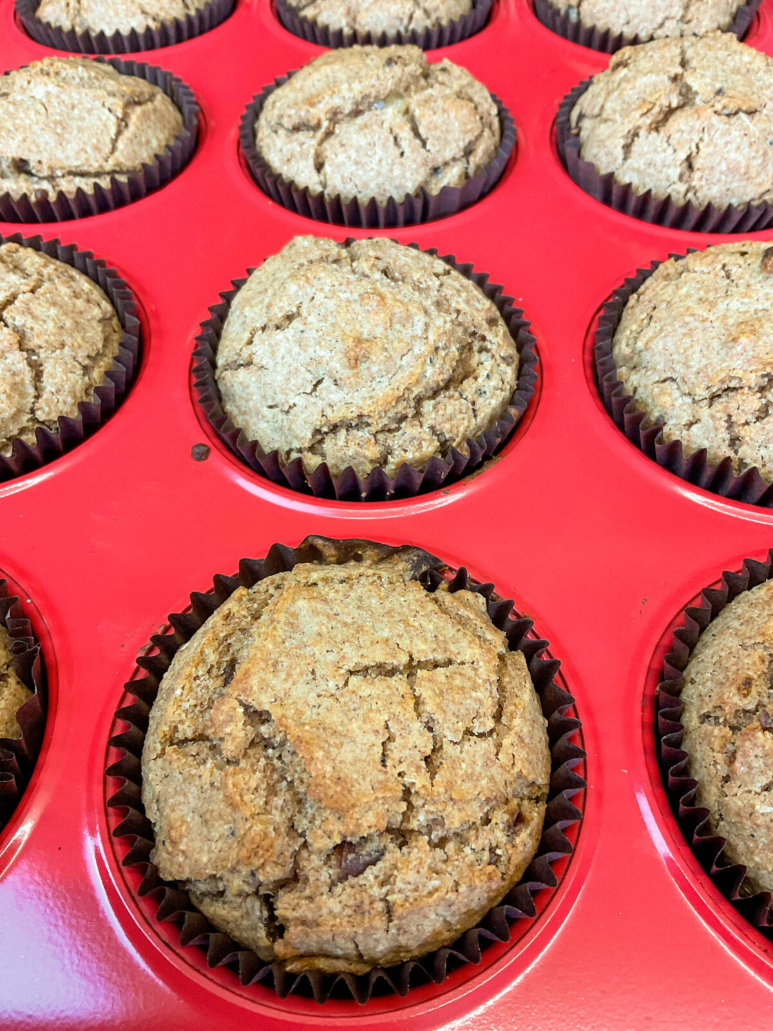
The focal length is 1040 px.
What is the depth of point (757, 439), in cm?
18.7
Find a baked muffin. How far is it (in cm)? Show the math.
Position in the image: (346, 765)
Edge pixels: (229, 932), (467, 592)
Apparent span = sqrt((467 - 229)**2 + (932 - 592)**2) = 415 px
Actual span ~ 5.9 cm
Depth = focal length * actual span / apparent span = 1040 * 5.9 / 415 = 14.8 cm
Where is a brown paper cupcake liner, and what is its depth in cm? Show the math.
Position in the image: (379, 977)
Edge pixels: (106, 776), (585, 783)
Apparent span = sqrt((585 - 106)**2 + (783 - 776)**2) = 479 px
Actual span ~ 7.1 cm
Depth = focal length * actual span / apparent span = 1040 * 7.1 / 479 = 15.4 cm
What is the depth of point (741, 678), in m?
0.156
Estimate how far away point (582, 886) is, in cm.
15.3
